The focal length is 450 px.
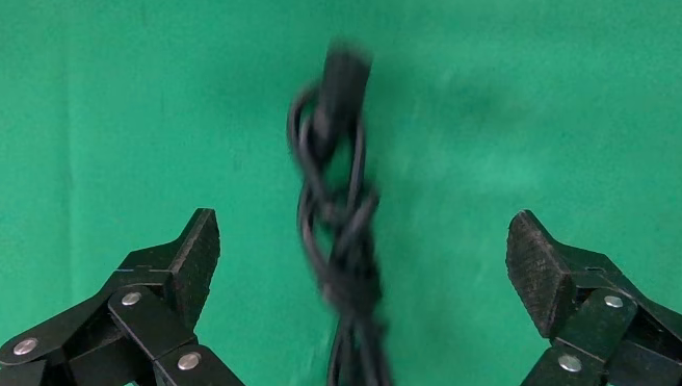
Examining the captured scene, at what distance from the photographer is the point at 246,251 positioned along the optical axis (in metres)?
0.25

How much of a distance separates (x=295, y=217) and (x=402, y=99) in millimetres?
83

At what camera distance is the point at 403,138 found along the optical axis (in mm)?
233

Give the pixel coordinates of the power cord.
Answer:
(343, 248)

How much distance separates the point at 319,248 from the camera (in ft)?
0.74

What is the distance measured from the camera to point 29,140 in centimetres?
25.4

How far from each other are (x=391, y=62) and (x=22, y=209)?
22.6 cm

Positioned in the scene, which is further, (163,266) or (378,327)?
(378,327)

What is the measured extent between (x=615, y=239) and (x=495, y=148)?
80 millimetres

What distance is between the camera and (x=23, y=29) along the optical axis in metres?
0.25

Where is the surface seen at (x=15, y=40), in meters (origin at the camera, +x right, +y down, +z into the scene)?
(-0.181, -0.085, 0.248)

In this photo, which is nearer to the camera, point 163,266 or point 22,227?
point 163,266

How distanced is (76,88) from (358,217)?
0.17 metres

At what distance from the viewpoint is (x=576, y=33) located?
0.716 feet

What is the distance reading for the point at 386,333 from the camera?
0.25 m

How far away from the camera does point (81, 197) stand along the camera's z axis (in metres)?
0.25

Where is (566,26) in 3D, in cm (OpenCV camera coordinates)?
(10.8, -8.0, 21.8)
